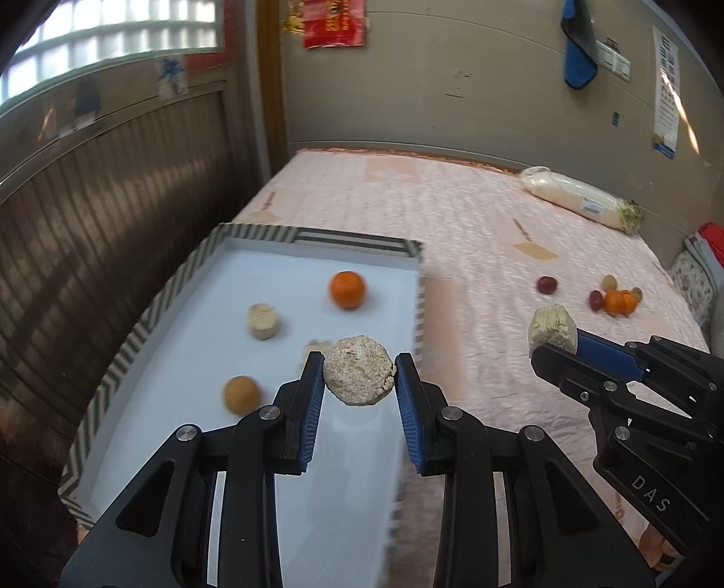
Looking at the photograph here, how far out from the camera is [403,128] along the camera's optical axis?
65.9cm

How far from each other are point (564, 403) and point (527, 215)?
0.342 metres

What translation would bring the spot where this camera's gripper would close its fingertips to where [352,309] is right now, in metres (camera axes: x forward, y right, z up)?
(0.113, -0.004, 0.023)

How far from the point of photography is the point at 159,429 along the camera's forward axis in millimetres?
153

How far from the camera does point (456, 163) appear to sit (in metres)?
0.555

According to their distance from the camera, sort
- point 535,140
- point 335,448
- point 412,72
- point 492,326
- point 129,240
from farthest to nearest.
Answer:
point 535,140, point 412,72, point 129,240, point 492,326, point 335,448

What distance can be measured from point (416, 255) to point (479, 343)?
0.106m

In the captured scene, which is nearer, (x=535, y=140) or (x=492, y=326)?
(x=492, y=326)

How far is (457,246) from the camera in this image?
31.9cm

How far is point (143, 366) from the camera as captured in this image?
0.184 m

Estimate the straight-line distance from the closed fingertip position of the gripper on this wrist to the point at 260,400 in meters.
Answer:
0.087

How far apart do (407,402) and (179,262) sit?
0.492 meters

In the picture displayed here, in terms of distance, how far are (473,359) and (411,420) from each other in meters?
0.149

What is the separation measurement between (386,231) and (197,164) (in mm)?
391

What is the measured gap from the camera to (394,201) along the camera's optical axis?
39.9cm

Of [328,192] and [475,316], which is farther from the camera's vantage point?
[328,192]

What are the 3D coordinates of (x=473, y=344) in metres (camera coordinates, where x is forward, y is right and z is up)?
(0.219, 0.097, -0.041)

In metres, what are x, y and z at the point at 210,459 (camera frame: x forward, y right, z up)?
(0.062, -0.042, -0.047)

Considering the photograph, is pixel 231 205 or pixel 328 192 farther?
pixel 231 205

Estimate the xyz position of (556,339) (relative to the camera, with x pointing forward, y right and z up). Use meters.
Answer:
(0.114, 0.100, -0.022)

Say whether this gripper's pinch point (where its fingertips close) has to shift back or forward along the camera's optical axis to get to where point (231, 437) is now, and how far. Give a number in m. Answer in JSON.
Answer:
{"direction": "back", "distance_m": 0.060}

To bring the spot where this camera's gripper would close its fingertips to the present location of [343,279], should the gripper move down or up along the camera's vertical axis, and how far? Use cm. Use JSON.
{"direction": "up", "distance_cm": 4.8}

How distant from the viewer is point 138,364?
0.584ft

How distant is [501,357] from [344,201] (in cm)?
30.1

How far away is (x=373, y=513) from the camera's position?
0.129m

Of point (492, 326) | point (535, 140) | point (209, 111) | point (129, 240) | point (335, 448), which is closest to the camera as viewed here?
point (335, 448)

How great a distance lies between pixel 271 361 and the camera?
0.205 m
